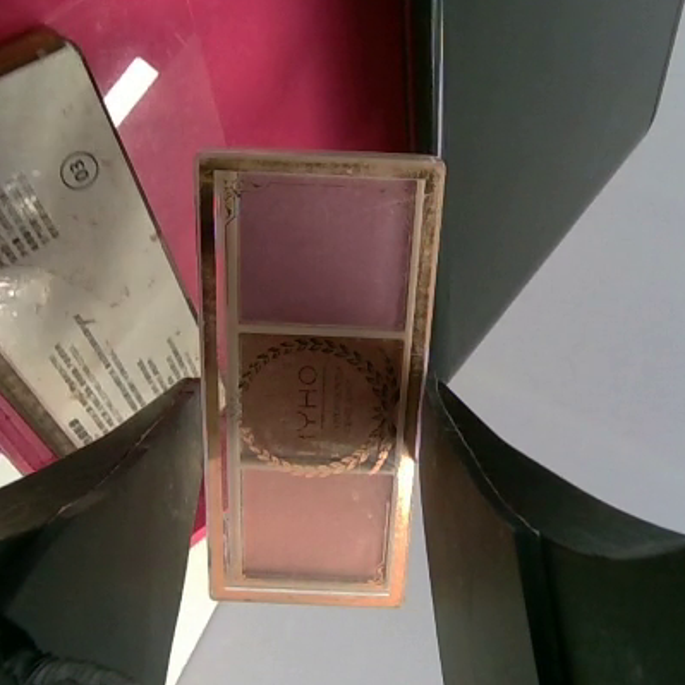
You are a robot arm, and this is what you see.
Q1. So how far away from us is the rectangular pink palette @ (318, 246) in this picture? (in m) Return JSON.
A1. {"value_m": 0.126}

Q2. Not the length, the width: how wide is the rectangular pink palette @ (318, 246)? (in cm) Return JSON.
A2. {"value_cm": 4.4}

